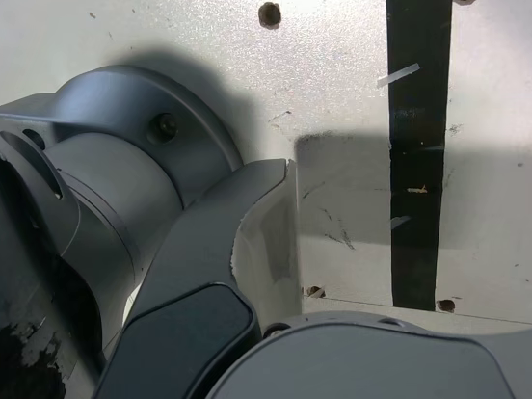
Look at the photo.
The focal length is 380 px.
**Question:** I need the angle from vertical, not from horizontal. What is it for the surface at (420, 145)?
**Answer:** 89°.

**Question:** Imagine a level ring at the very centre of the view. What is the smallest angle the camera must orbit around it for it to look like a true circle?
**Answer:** 39°.

